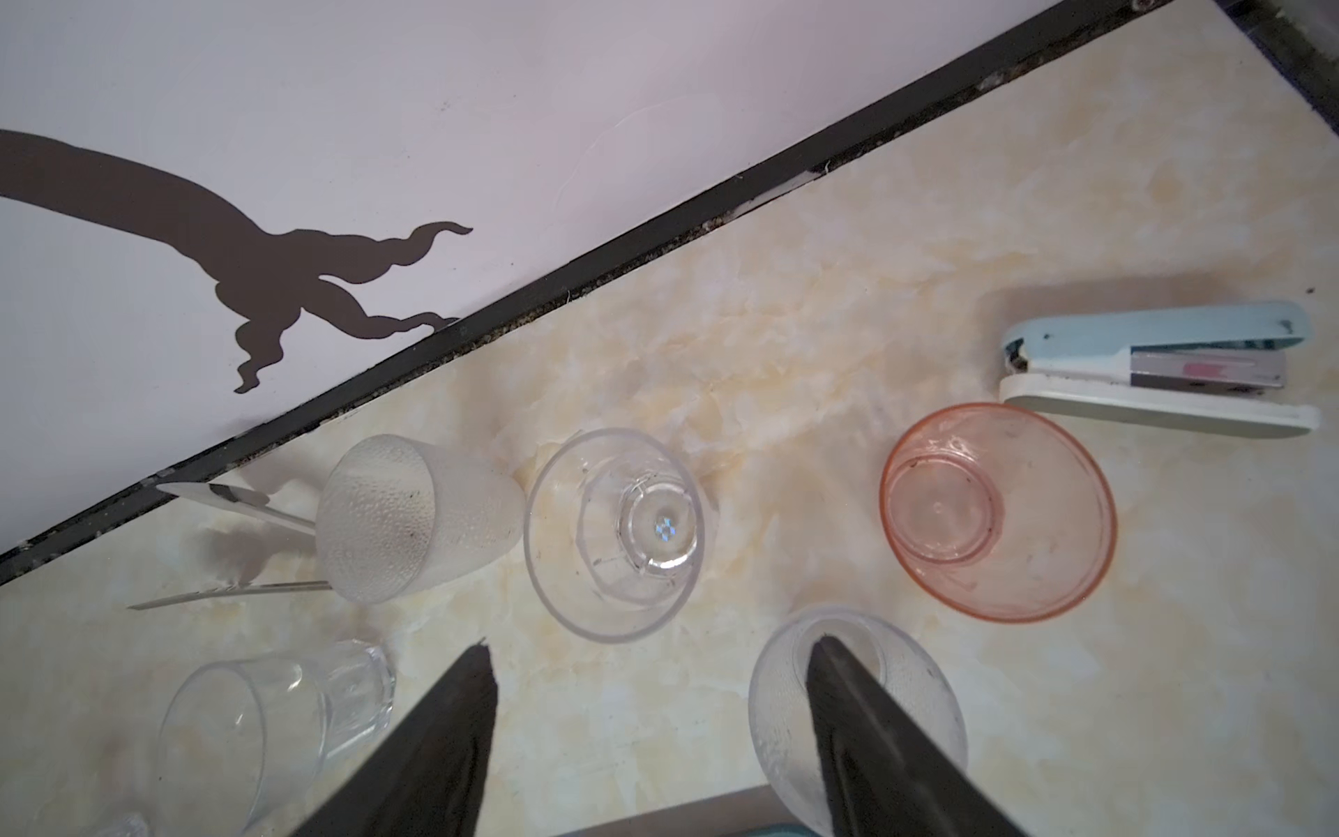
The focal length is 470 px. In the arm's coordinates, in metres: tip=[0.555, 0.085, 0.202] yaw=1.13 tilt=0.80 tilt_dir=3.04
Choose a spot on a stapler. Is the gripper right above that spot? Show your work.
Stapler: at (1159, 370)
Going straight down, the gripper lands at: (761, 594)
Gap right in the picture ≈ 0.181 m
Gap up in the picture ≈ 0.094 m
Picture right, in the arm's axes = (cos(yaw), sin(yaw)) = (cos(1.13), sin(1.13)) = (0.427, 0.904)
Picture up, in the arm's axes = (-sin(yaw), cos(yaw)) = (-0.904, 0.427)
Move = gap right × picture right + gap up × picture up = 0.181 × (0.427, 0.904) + 0.094 × (-0.904, 0.427) = (-0.008, 0.204) m
Goal = tip + move = (0.555, 0.085) + (-0.008, 0.204) = (0.547, 0.289) m
Distance to move = √((-0.008)² + 0.204²) = 0.204 m
Lined up (within 0.02 m)? 0.204 ≥ 0.02, so no
